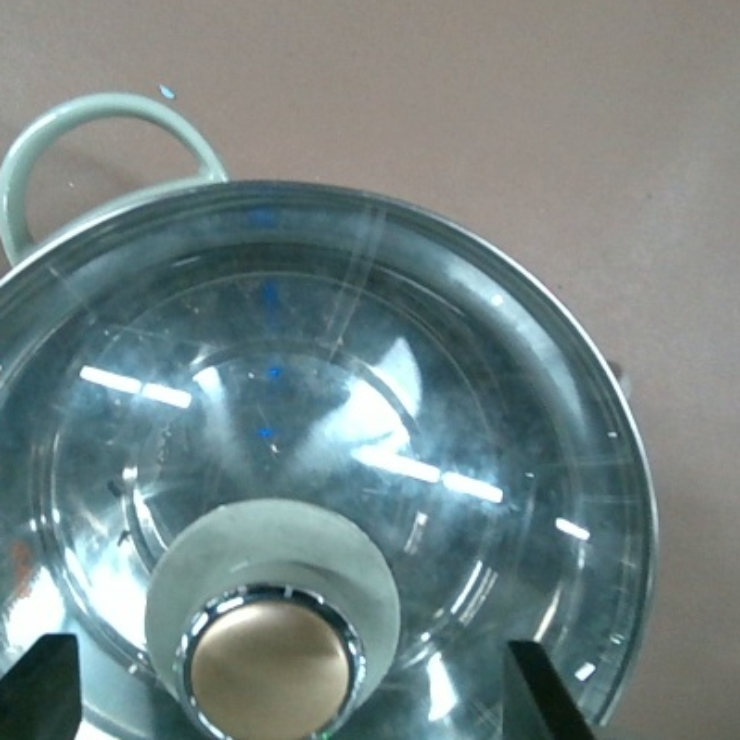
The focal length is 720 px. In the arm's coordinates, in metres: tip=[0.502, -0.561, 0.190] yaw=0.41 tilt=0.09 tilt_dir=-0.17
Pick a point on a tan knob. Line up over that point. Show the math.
Tan knob: pixel (271, 666)
Where the gripper would land: (292, 678)
Error right in the image ≈ -0.005 m
Error up in the image ≈ 0.003 m
Image right, in the arm's axes = (cos(yaw), sin(yaw)) = (cos(0.41), sin(0.41)) = (0.917, 0.399)
Image up, in the arm's axes = (-sin(yaw), cos(yaw)) = (-0.399, 0.917)
Move = error right × image right + error up × image up = -0.005 × (0.917, 0.399) + 0.003 × (-0.399, 0.917) = (-0.006, 0.001) m
New position = tip + move = (0.502, -0.561) + (-0.006, 0.001) = (0.496, -0.560) m
Length of the move = √((-0.006)² + 0.001²) = 0.006 m
Lined up to begin with (within 0.02 m)? 0.006 < 0.02, so yes
